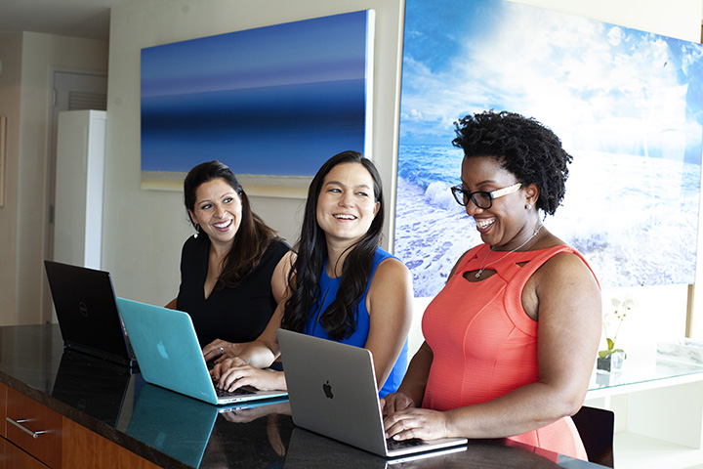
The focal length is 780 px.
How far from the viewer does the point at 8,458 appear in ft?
7.46

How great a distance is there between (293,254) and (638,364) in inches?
77.5

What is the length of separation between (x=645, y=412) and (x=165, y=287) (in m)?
2.89

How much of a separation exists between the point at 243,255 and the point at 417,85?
4.00ft

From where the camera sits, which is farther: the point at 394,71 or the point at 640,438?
the point at 640,438

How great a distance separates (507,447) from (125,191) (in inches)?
163

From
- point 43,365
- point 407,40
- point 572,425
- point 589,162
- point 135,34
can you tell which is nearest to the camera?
point 572,425

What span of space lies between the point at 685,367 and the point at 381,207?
2236 mm

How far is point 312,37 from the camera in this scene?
3658mm

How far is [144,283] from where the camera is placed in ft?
16.5

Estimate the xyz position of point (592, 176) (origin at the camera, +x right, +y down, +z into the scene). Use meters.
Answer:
(1.22, -0.29, 3.93)

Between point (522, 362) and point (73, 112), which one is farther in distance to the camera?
point (73, 112)

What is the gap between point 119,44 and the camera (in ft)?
17.3

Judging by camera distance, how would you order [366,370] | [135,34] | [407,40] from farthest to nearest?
[135,34]
[407,40]
[366,370]

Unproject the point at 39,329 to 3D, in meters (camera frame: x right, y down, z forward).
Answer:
(-1.17, 0.36, 2.92)

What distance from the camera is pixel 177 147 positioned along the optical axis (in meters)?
4.56

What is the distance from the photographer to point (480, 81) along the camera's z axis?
3469 millimetres

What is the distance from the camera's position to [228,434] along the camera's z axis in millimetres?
1640

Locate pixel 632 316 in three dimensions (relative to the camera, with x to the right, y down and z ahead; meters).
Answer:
(1.56, 0.45, 4.33)

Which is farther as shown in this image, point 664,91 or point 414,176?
point 664,91

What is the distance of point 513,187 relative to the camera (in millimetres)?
1743

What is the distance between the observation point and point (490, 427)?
1580 millimetres

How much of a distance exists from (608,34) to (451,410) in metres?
2.90
